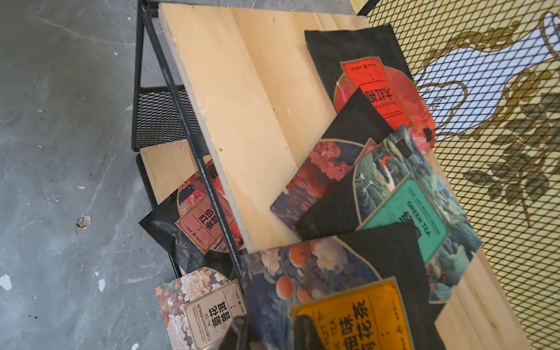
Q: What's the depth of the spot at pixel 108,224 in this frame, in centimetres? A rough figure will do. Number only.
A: 22
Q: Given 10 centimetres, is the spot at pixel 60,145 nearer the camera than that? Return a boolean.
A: False
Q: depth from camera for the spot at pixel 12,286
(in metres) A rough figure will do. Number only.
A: 0.18
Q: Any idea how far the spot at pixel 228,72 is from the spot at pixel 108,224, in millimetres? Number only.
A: 180
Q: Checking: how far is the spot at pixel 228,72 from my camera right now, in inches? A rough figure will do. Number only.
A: 5
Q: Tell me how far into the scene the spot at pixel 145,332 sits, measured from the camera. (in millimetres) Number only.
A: 206
